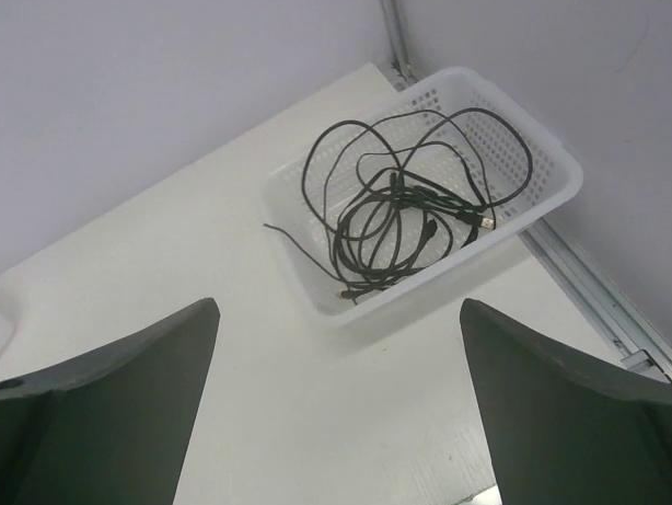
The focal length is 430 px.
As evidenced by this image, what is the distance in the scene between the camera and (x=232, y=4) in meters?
0.668

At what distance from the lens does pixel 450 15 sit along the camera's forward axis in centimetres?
60.1

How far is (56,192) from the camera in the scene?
31.22 inches

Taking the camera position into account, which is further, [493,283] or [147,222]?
[147,222]

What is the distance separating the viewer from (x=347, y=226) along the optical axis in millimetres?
633

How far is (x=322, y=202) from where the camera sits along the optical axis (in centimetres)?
65.9

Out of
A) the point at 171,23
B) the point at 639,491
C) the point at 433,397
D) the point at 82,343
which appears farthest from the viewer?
the point at 82,343

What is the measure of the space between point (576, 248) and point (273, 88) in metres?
0.594

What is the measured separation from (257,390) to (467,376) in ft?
0.905

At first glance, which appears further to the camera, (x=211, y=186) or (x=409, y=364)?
(x=211, y=186)

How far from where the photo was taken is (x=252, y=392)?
1.885ft

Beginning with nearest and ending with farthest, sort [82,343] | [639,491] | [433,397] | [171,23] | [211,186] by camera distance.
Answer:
[639,491] → [433,397] → [171,23] → [82,343] → [211,186]

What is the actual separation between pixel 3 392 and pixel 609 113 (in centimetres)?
47.7

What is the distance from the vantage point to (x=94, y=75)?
0.666m

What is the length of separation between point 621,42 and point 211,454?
2.043 ft

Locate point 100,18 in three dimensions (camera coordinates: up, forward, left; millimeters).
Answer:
(340, 611, 343)

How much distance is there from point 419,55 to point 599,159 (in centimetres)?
45.6

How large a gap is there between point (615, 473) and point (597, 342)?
485 mm

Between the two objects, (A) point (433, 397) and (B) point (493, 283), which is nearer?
(A) point (433, 397)

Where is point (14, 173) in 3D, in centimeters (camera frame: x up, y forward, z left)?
(13.7, 73.4, 55.9)

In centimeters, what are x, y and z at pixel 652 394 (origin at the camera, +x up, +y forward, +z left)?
(-2.2, 6.3, -4.8)

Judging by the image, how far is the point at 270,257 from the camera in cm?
68.1

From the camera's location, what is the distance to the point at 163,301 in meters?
0.702
